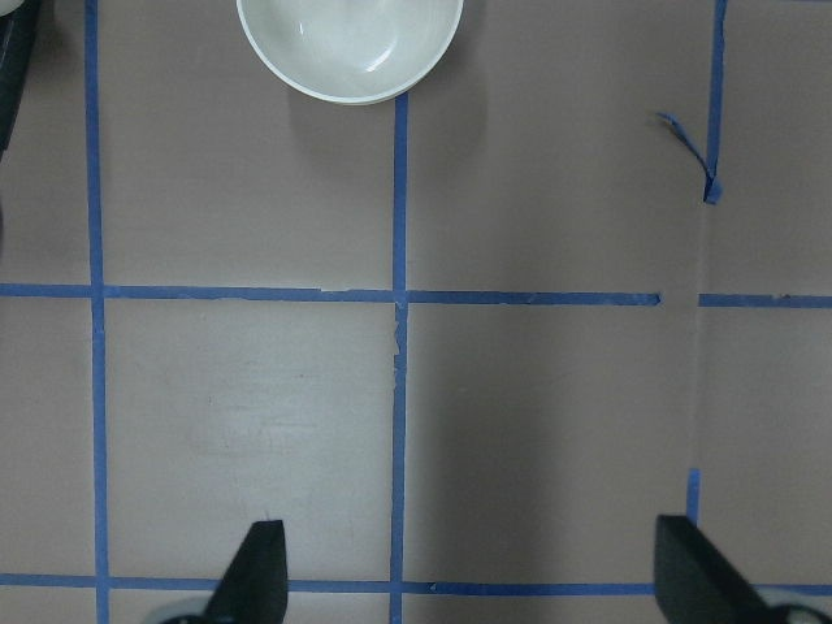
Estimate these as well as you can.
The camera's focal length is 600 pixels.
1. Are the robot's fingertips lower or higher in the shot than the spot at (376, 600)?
In the shot, the robot's fingertips appear higher than the spot at (376, 600).
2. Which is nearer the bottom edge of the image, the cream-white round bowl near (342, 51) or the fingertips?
The fingertips are closer to the bottom edge than the cream-white round bowl near (342, 51).
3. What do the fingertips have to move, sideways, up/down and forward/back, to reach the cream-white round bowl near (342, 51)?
7.4 cm to the left, 22.3 cm up and 32.7 cm forward, gripper frame.
